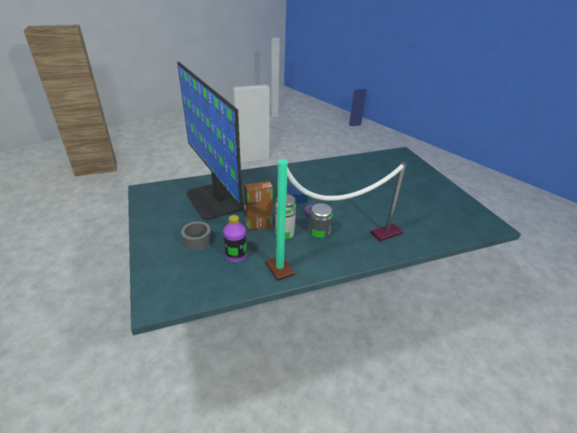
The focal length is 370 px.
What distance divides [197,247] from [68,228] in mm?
1507

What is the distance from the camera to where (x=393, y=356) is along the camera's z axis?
5.474ft

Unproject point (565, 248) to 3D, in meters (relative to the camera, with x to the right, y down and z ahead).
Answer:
(1.724, 0.200, 2.319)

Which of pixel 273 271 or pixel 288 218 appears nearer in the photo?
pixel 273 271

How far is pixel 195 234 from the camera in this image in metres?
1.310

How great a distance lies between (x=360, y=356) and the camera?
65.46 inches

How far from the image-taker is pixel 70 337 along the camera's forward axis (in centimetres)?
169.0

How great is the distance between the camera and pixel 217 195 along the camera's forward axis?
1.449 meters

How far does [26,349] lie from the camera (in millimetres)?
1633

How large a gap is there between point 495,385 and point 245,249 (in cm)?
124.2

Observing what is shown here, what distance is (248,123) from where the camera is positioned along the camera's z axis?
9.411ft

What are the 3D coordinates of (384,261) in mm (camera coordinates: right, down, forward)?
(317, 149, 1233)

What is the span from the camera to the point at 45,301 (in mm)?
1849

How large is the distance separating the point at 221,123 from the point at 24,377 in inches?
53.25

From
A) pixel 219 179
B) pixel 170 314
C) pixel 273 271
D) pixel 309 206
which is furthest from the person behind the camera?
pixel 309 206

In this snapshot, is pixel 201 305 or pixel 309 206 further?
pixel 309 206

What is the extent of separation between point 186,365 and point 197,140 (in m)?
0.952
